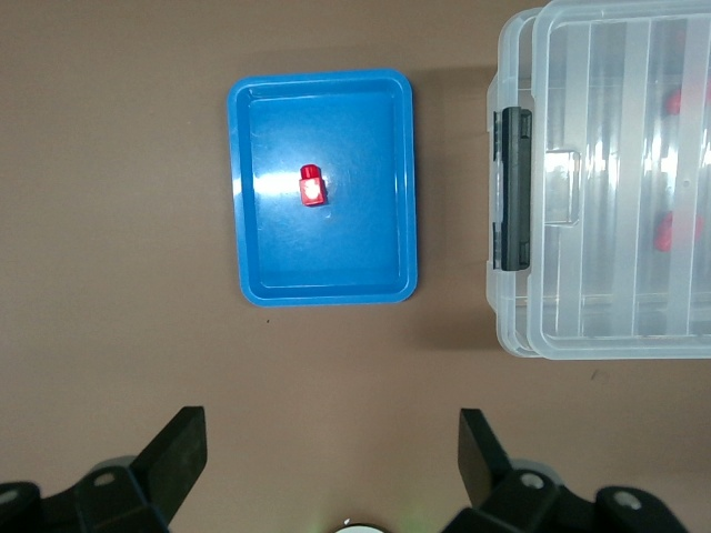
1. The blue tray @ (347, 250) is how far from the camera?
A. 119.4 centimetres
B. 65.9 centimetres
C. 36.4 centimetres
B.
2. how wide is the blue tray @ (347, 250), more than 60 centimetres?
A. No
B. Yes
A.
